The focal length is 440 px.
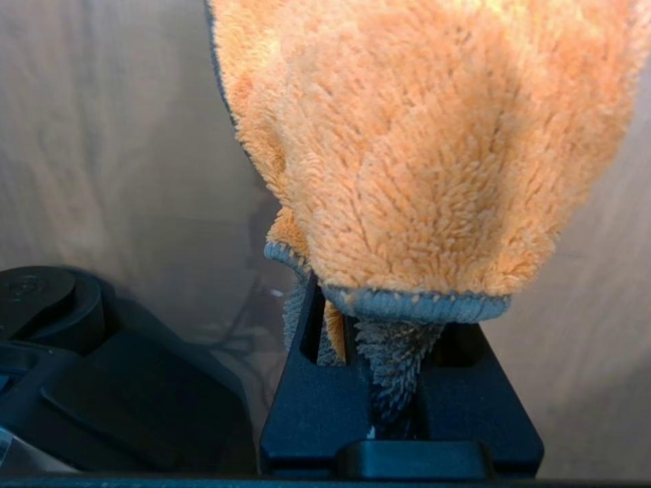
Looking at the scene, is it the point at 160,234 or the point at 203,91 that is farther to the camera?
the point at 160,234

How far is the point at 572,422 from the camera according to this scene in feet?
1.79

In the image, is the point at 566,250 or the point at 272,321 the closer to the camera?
the point at 566,250

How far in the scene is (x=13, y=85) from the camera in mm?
430

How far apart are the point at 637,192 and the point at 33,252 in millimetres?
643

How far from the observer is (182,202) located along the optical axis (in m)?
0.47

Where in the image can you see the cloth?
(433, 149)

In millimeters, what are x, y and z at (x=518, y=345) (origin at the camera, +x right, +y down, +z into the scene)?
(224, 118, 497)

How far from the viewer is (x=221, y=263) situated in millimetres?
492

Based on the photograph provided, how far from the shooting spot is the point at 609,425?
0.54 m

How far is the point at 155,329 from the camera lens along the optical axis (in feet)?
1.77

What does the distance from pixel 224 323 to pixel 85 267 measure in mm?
171

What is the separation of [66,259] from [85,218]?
62 mm

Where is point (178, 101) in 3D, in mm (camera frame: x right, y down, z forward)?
(-138, -135, 419)

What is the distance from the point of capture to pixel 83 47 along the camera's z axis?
16.06 inches

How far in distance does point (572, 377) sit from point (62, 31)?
0.65 m

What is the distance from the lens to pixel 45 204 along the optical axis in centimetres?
48.1
